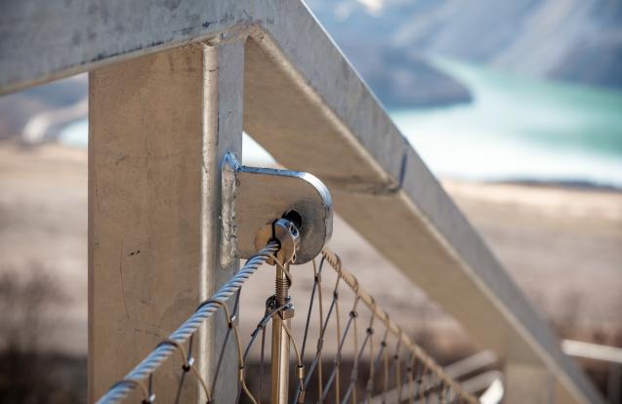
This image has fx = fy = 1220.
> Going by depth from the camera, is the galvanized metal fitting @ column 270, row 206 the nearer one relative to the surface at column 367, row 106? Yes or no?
yes
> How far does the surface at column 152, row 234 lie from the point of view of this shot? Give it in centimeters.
66 centimeters, roughly.
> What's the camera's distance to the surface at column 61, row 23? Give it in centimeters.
The surface at column 61, row 23 sits about 51 centimeters away.
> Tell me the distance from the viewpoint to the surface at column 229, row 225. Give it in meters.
Close to 0.67 meters.
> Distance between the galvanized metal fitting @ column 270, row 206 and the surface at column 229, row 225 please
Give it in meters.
Approximately 0.03 meters.
